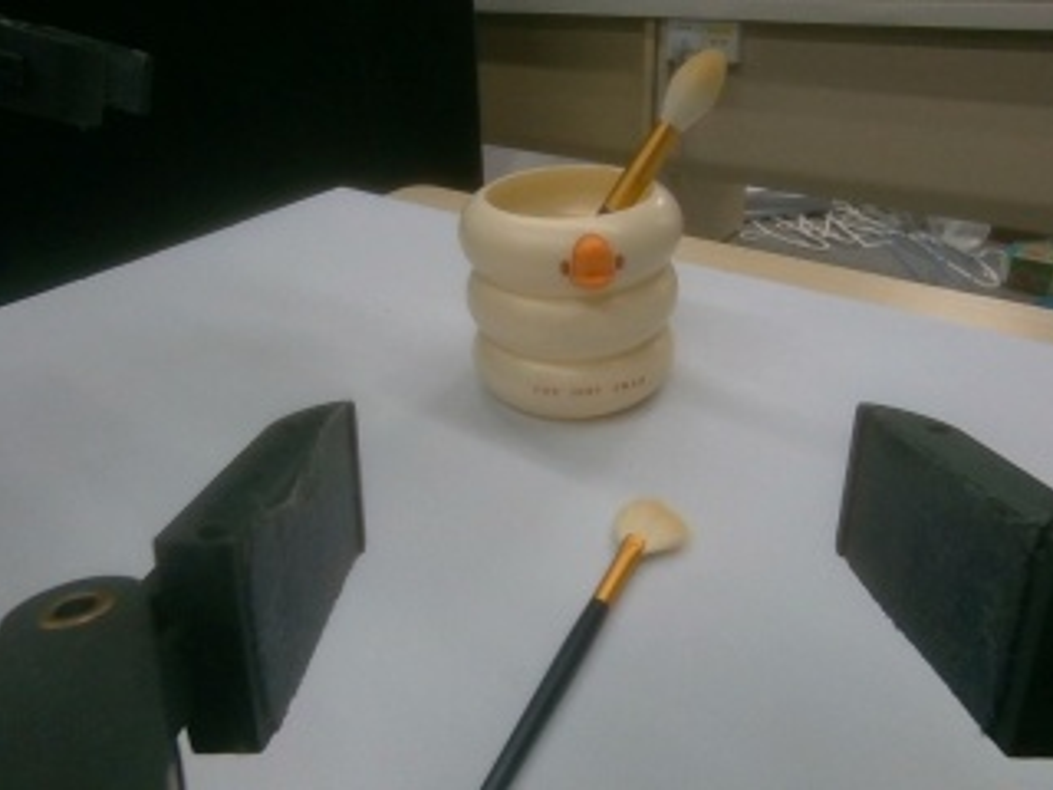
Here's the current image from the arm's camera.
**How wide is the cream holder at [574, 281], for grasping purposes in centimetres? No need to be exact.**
10

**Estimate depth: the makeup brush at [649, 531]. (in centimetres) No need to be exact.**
27

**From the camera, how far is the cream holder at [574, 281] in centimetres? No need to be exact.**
29

